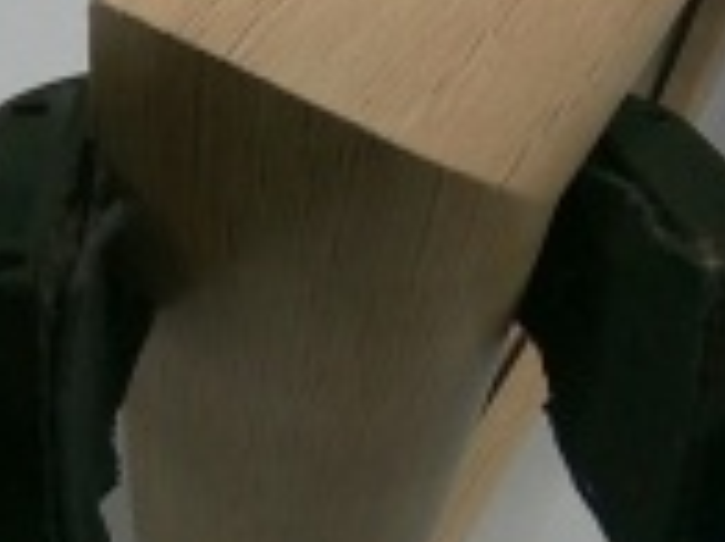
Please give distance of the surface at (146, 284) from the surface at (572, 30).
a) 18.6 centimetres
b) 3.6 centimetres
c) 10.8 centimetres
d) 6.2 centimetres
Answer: b) 3.6 centimetres
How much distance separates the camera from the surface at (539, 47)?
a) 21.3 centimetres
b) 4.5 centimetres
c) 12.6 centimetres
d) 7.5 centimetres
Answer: d) 7.5 centimetres
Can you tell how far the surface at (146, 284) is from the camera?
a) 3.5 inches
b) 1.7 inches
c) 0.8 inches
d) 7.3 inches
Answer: a) 3.5 inches
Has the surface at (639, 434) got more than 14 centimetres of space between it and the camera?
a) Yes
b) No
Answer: b) No
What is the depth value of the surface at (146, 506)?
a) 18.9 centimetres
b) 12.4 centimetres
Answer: b) 12.4 centimetres
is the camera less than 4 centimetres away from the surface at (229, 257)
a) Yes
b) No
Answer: b) No
